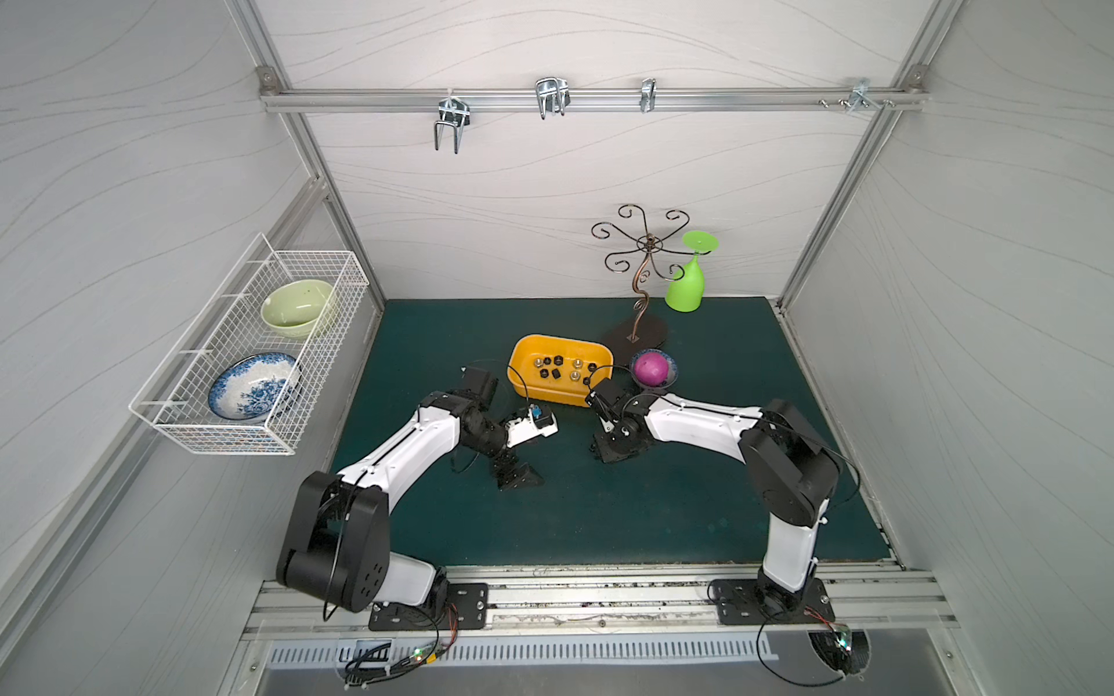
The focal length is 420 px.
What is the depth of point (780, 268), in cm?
118.3
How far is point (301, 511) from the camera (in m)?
0.440
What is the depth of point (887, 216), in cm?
88.6
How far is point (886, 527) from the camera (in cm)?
88.8
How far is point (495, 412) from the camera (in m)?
0.746
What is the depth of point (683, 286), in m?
0.941
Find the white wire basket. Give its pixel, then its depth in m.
(242, 379), 0.644 m
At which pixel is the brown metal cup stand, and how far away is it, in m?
(650, 246), 0.903 m
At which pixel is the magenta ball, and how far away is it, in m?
(651, 368), 1.004 m
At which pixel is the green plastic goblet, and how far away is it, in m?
(683, 294), 0.957 m
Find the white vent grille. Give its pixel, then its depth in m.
(614, 650), 0.715 m
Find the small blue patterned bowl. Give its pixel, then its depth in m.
(653, 368), 1.001 m
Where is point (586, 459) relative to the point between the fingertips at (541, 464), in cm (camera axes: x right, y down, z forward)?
9.1, 2.1, 11.6
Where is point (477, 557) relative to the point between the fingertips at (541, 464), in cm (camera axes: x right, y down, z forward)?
-12.2, 17.2, -1.2
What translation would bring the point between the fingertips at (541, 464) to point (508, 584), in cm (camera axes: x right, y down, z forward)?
-5.9, 21.1, -3.3
